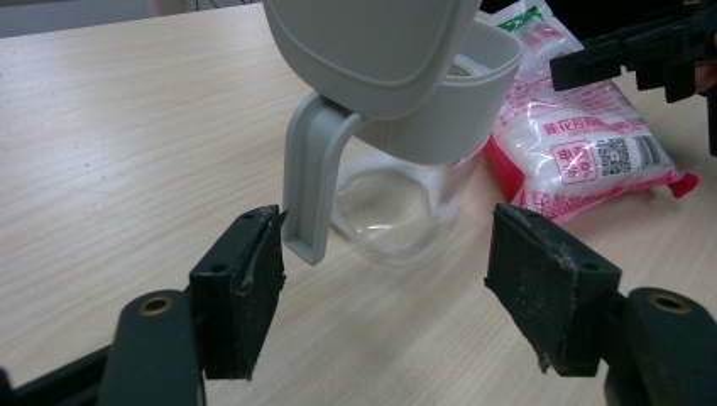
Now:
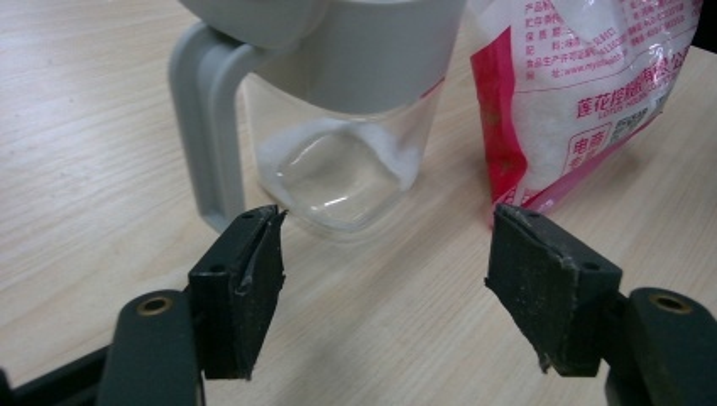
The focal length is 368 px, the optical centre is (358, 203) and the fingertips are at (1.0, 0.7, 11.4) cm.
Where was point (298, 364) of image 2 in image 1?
[367, 372]
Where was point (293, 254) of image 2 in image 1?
[353, 276]
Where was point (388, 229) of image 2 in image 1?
[435, 256]
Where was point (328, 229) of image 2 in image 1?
[382, 255]
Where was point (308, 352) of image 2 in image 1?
[375, 362]
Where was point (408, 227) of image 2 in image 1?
[452, 255]
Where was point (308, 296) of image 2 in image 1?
[370, 314]
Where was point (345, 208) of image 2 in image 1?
[395, 237]
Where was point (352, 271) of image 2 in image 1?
[405, 293]
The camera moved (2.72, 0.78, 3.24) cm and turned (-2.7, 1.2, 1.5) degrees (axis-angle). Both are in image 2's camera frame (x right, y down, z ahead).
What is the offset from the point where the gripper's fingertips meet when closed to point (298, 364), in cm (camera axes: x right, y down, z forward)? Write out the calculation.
In image 1: (367, 372)
Lens distortion: small
Without the rotation = (367, 372) rotated by (2.7, -1.2, -1.5) degrees = (363, 351)
Shift in x = 363 - 298 = 65 px
Pixels from centre = 363 - 358 = 5 px
Depth = (focal length · move right - pixels from centre · move ahead) / shift = (368 · 2.72 - 5 · 3.24) / 65 = (1000.96 - 16.2) / 65 = 984.76 / 65 = 15.2 cm
Right of the camera = (x - centre x) · depth / focal length = (298 - 358) · 15.2 / 368 = -2.5 cm
Down from the camera = (y - centre y) · depth / focal length = (364 - 203) · 15.2 / 368 = 6.6 cm
Offset = (right, down, depth) - fingertips = (-2.5, 6.6, 15.2) - (1.0, 0.7, 11.4) = (-3.5, 5.9, 3.8) cm
Between the fingers? no
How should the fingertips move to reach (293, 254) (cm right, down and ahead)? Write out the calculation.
In image 1: (353, 276)
Lens distortion: small
Without the rotation = (353, 276) rotated by (2.7, -1.2, -1.5) degrees = (347, 258)
Shift in x = 347 - 293 = 54 px
Pixels from centre = 347 - 358 = -11 px
Depth = (focal length · move right - pixels from centre · move ahead) / shift = (368 · 2.72 - (-11) · 3.24) / 54 = (1000.96 - (-35.64)) / 54 = 1036.6 / 54 = 19.2 cm
Right of the camera = (x - centre x) · depth / focal length = (293 - 358) · 19.2 / 368 = -3.4 cm
Down from the camera = (y - centre y) · depth / focal length = (254 - 203) · 19.2 / 368 = 2.7 cm
Offset = (right, down, depth) - fingertips = (-3.4, 2.7, 19.2) - (1.0, 0.7, 11.4) = (-4.4, 2.0, 7.8) cm
Between the fingers? no
